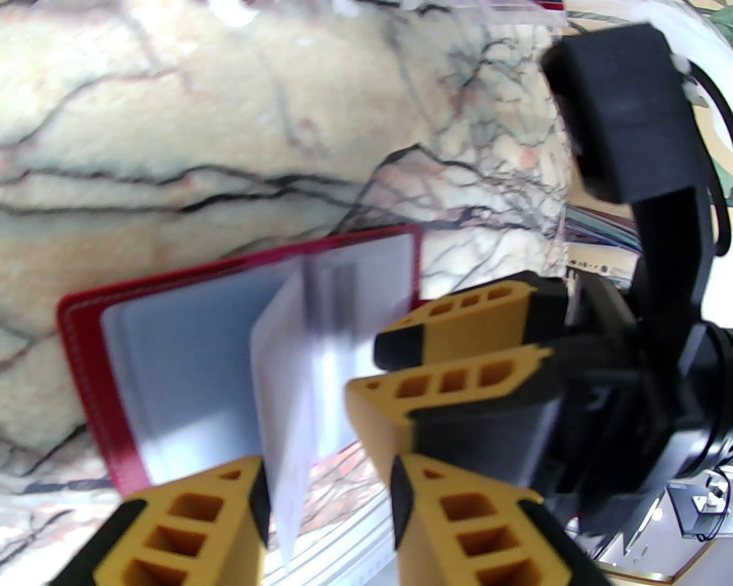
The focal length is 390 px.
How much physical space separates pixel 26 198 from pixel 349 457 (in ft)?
0.603

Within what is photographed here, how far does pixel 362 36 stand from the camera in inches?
5.30

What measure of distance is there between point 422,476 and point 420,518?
0.014 m

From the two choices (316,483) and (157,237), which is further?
(316,483)

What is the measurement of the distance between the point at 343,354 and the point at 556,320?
0.083 metres

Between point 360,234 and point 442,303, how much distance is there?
0.140 feet

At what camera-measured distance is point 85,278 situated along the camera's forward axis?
84 mm

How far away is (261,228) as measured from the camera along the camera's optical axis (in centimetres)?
12.2

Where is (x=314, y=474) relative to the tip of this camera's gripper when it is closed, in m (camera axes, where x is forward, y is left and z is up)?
(0.076, 0.003, -0.047)

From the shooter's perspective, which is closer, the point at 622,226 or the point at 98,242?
the point at 98,242

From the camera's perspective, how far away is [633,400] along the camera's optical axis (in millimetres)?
65

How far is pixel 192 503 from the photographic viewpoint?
6.8cm

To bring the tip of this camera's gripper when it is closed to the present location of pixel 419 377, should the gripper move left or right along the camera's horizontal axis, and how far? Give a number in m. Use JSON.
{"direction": "right", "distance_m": 0.029}

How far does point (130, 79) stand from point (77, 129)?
2.0cm

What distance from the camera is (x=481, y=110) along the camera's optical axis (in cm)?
22.2

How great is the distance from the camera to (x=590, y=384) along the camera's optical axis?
70mm

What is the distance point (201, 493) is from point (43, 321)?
0.058 meters

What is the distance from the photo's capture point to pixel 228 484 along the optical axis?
0.235 ft

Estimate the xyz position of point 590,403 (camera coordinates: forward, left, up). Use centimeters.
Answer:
(7.3, -6.3, -3.0)

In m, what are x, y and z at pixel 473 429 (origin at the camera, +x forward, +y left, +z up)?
(0.077, -0.032, -0.034)

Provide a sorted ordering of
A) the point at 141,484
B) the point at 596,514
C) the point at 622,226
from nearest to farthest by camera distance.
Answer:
the point at 596,514, the point at 141,484, the point at 622,226

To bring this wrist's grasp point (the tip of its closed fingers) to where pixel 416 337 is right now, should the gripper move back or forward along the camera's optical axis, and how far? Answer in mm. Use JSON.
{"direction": "forward", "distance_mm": 47}

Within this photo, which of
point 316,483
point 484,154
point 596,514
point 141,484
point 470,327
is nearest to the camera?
point 596,514

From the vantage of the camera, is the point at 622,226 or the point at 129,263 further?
the point at 622,226

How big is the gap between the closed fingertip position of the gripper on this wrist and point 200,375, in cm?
4.0

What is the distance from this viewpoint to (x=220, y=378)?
110 millimetres

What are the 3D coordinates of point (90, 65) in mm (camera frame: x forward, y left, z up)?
(70, 62, 55)
